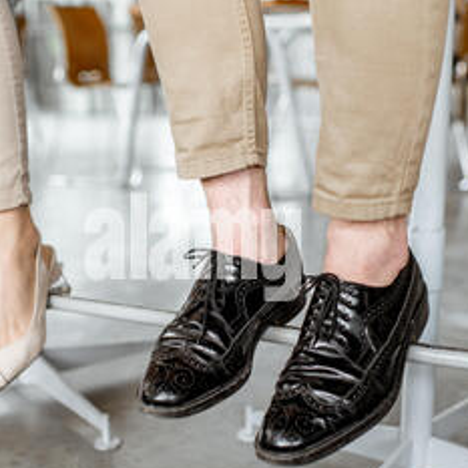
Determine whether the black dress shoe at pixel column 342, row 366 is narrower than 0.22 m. yes
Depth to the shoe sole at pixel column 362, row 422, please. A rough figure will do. 1.4 m
